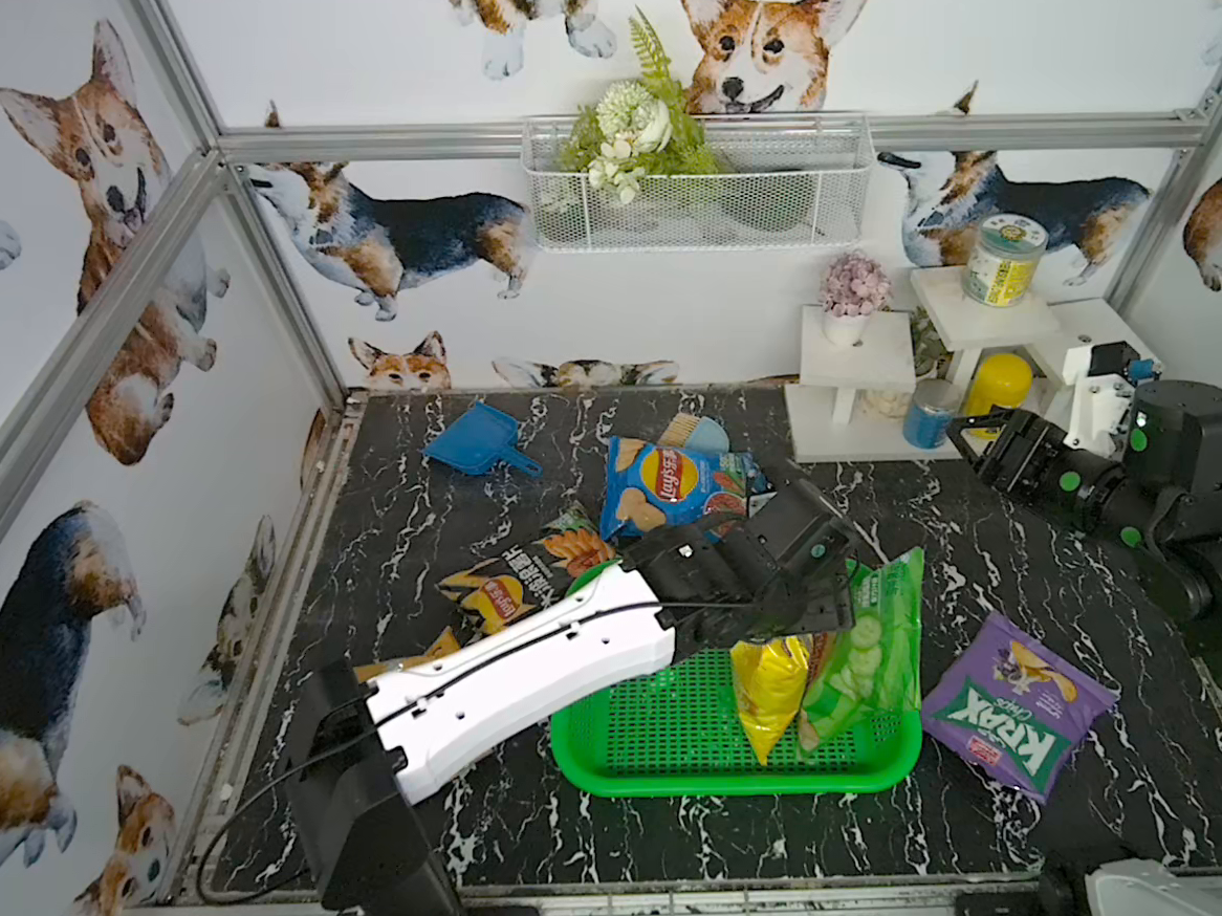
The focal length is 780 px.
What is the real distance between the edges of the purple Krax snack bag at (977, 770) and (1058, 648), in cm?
18.6
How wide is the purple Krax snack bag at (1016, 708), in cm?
15.4
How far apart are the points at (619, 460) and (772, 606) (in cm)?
51.5
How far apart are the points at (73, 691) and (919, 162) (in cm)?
108.3
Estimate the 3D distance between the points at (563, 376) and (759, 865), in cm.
76.6
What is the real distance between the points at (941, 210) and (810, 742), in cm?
70.9
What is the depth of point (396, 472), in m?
1.15
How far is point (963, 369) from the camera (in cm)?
110.0
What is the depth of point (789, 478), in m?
1.13
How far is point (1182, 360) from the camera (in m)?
1.05
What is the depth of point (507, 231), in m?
1.06
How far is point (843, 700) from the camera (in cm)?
81.1
